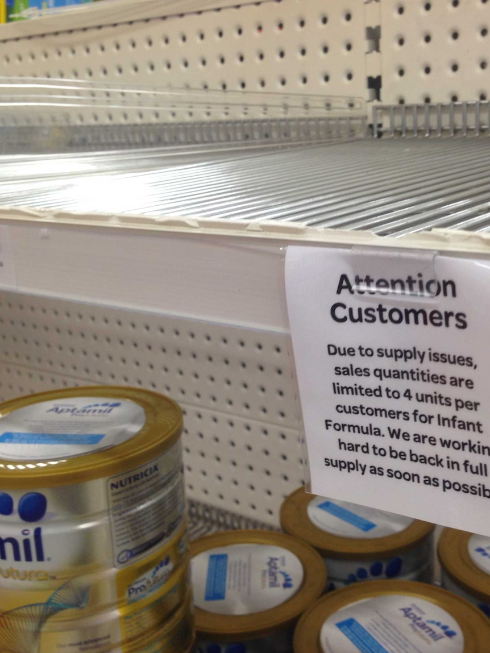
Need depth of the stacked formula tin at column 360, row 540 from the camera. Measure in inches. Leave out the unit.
33.5
